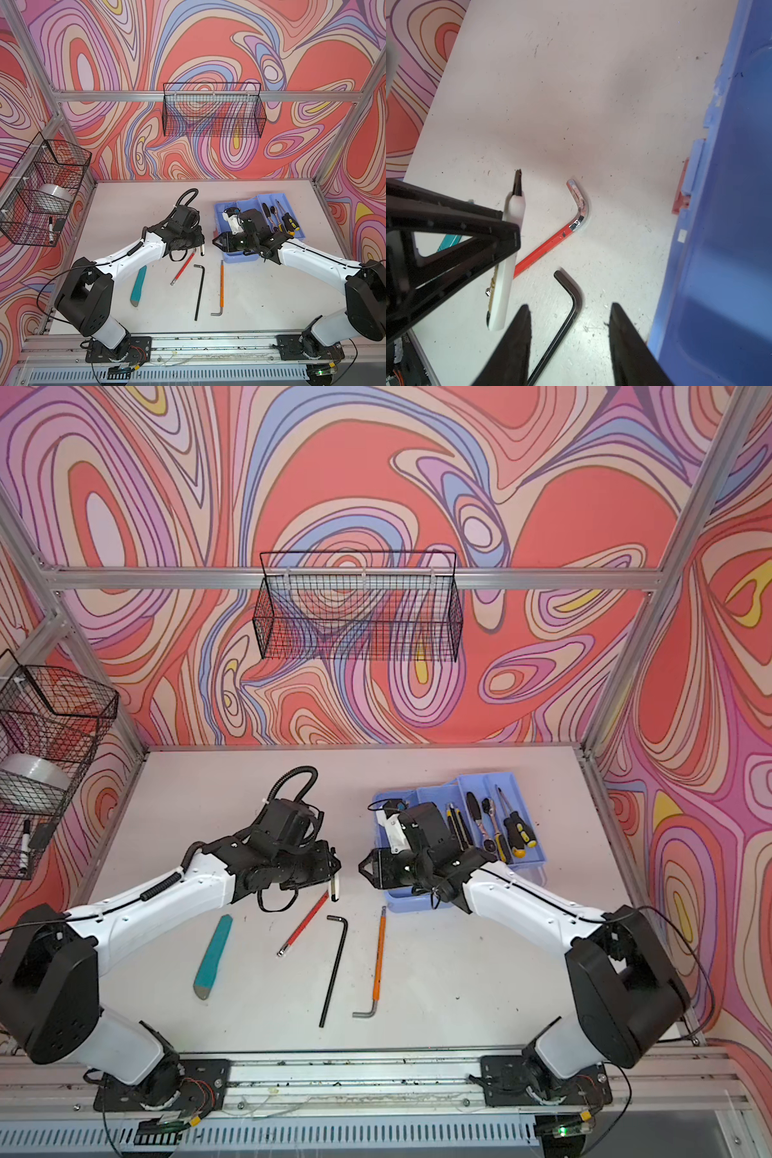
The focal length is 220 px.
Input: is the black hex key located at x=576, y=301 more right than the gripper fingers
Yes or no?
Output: yes
